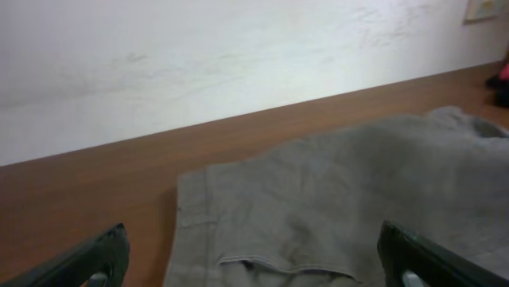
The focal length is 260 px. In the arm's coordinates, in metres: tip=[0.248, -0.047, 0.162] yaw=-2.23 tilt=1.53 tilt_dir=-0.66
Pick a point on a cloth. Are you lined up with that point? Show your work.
Cloth: at (283, 210)
Spot straight below the gripper: below the image
Gap right in the image ≈ 0.020 m
Gap up in the image ≈ 0.165 m
Image right, in the arm's axes = (cos(yaw), sin(yaw)) = (cos(-2.23), sin(-2.23)) = (-0.612, -0.790)
Image up, in the arm's axes = (-sin(yaw), cos(yaw)) = (0.790, -0.612)
Move = gap right × image right + gap up × image up = 0.020 × (-0.612, -0.790) + 0.165 × (0.790, -0.612) = (0.118, -0.117) m
New position = tip + move = (0.248, -0.047) + (0.118, -0.117) = (0.366, -0.164) m
Distance to move = √(0.118² + (-0.117)²) = 0.166 m
Lined up (within 0.02 m)? 0.166 ≥ 0.02, so no
